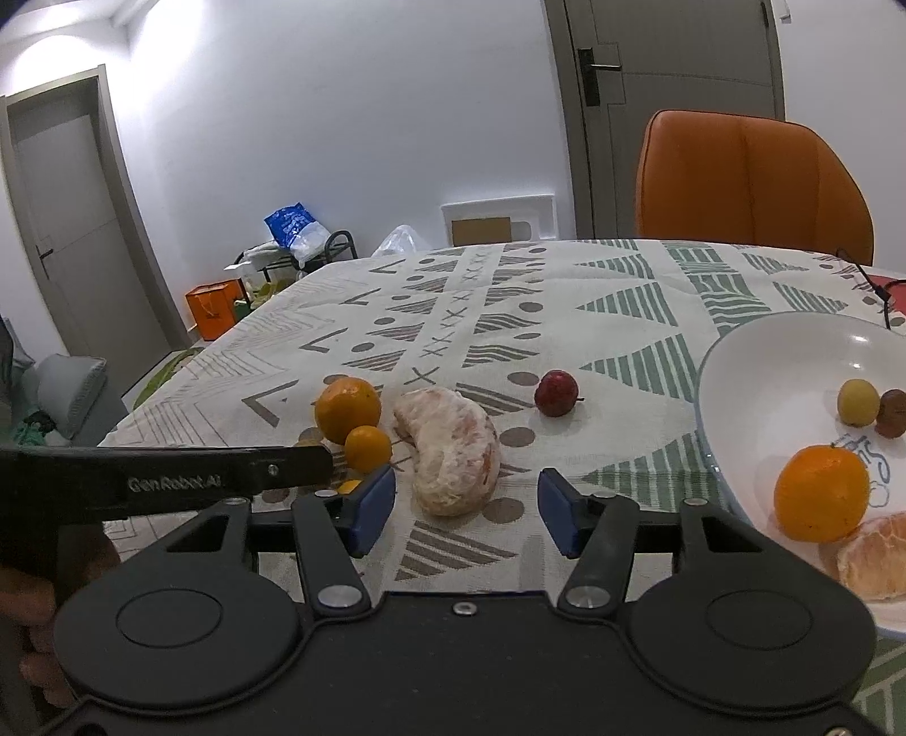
From the viewpoint of someone looking back toward the camera, is the dark red fruit located at (556, 392) left of the orange chair located at (753, 182)? Format: JSON
=> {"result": "no"}
If the dark red fruit located at (556, 392) and the orange chair located at (753, 182) were slid sideways until both sat on one line of sight from the camera, which would be hidden behind the other, the orange chair located at (753, 182) or the dark red fruit located at (556, 392)? Format: JSON
=> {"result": "the orange chair"}
Drawing a vertical line through the dark red fruit located at (556, 392), how many of the orange chair located at (753, 182) and the dark red fruit located at (556, 392) lie strictly to its right in the picture: none or one? Format: JSON
=> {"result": "one"}
